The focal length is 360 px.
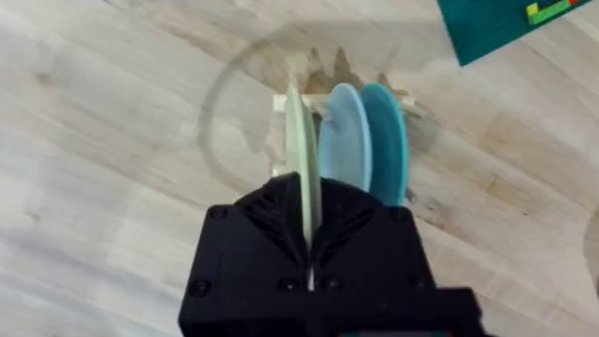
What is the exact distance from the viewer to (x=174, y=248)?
0.36m

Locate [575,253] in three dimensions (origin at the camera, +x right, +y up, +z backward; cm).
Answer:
(30.7, -9.4, -39.3)

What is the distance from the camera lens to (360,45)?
1.029 ft

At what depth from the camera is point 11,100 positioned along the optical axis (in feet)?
1.02

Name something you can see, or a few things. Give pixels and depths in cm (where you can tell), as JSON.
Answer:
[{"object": "teal plate", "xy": [386, 136], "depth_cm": 23.7}, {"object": "rack", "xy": [281, 105]}, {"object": "cream plate", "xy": [301, 170]}, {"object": "light blue plate", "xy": [343, 136], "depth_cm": 28.0}]

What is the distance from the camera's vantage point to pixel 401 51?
31.7 centimetres

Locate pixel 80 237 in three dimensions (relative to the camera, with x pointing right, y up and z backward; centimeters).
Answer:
(-21.2, -6.7, -35.3)

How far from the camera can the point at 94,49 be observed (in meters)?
0.30

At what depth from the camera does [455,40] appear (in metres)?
0.32

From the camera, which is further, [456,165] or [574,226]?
[574,226]

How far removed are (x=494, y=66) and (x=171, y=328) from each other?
419mm

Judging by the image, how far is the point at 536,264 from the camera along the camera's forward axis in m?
0.40

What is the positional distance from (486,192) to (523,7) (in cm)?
17.6

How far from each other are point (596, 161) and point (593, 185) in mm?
27

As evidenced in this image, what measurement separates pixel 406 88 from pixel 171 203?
0.25 metres

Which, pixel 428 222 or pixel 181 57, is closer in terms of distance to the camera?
pixel 181 57

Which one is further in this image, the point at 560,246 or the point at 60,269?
the point at 560,246

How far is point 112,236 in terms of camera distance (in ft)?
1.16
